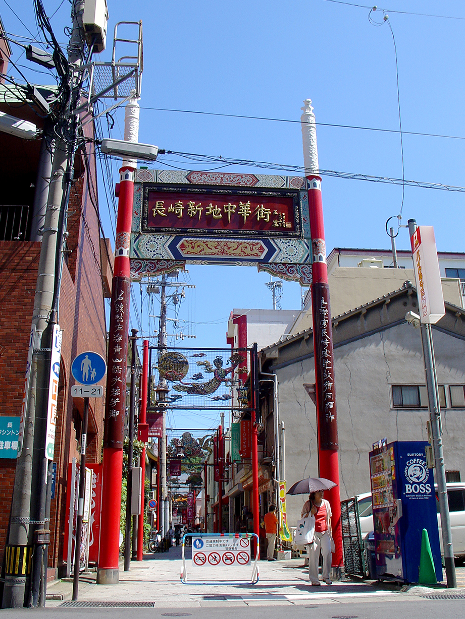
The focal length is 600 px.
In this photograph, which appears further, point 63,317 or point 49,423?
point 63,317

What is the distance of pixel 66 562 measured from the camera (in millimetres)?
12622

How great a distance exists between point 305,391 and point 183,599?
14.0 metres

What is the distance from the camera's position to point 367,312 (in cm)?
2358

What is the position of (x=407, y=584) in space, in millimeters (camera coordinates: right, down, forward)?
(2867, 4505, 9887)

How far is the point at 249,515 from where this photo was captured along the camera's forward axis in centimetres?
2374

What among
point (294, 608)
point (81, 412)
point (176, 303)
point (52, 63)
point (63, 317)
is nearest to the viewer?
point (294, 608)

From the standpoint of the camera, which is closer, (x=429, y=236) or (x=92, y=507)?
(x=429, y=236)

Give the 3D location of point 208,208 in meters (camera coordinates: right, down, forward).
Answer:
(-0.59, -2.46, 14.57)

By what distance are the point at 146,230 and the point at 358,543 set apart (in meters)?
8.17

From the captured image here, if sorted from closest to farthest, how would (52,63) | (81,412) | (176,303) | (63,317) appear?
(52,63)
(63,317)
(81,412)
(176,303)

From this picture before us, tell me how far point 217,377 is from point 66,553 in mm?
7685

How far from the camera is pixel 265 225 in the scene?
14.7 metres

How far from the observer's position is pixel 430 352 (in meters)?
11.2

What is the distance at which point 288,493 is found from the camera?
39.7 ft

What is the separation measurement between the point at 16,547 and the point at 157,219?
321 inches

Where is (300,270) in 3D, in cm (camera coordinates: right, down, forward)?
(162, -93, 1428)

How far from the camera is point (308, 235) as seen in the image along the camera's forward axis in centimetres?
1462

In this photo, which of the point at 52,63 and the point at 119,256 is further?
the point at 119,256

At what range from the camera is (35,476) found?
8.53m

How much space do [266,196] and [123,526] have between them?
12.5 metres

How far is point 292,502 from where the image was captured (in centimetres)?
2170

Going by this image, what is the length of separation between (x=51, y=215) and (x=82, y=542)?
7961 millimetres
